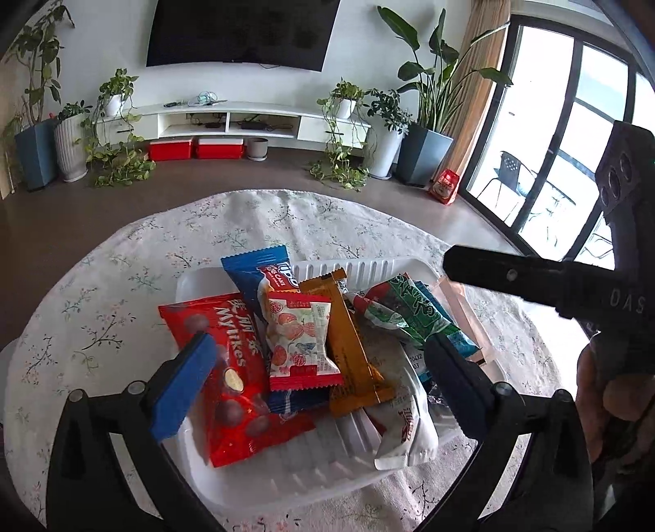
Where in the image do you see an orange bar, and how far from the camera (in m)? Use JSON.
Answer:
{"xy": [352, 352], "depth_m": 0.156}

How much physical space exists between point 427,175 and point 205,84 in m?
1.985

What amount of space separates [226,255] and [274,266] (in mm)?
97

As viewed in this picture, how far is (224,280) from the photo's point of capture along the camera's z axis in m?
0.211

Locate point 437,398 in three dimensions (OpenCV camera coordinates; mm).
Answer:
(94, 108, 165)

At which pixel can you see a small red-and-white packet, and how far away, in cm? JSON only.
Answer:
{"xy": [301, 344], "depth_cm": 14.8}

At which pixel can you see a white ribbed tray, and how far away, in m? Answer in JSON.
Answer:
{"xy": [369, 268], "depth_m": 0.266}

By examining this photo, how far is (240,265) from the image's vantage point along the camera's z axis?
0.624 ft

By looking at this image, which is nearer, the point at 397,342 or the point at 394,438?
the point at 394,438

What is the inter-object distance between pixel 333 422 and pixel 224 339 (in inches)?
3.82

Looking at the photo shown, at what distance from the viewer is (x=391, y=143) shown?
1761mm

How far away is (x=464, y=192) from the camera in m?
2.258

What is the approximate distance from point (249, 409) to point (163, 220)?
0.274 metres

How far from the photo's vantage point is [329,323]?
173 millimetres

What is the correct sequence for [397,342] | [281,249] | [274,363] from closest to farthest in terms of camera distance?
1. [274,363]
2. [397,342]
3. [281,249]

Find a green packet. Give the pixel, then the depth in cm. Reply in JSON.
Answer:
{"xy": [414, 315], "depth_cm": 17.1}

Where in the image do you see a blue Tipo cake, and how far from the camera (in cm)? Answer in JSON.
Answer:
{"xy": [262, 278], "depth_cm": 18.3}

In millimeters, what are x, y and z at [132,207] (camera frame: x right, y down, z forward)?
(-1004, -300, 1066)

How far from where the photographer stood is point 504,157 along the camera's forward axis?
1872 millimetres

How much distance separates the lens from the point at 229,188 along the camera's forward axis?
1.369 meters

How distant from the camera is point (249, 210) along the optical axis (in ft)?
1.109

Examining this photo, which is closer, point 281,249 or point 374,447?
point 374,447
